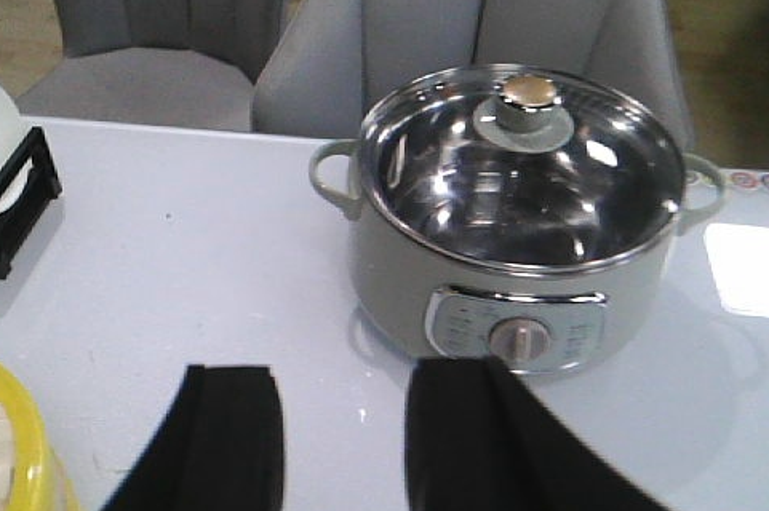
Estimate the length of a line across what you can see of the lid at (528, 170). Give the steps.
True size ≈ 22.8 cm
Edge pixels: (361, 141), (681, 198)
Apparent size = √((681 − 361)² + (198 − 141)²) = 325 px
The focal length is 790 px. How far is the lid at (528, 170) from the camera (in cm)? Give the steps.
Depth = focal length × true size ÷ apparent size = 790 × 22.8 ÷ 325 = 55.4 cm
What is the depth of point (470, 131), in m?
0.59
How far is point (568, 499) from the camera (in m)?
0.08
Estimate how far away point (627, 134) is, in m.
0.58
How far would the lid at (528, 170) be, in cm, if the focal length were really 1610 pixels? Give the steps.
Depth = focal length × true size ÷ apparent size = 1610 × 22.8 ÷ 325 = 112.9 cm
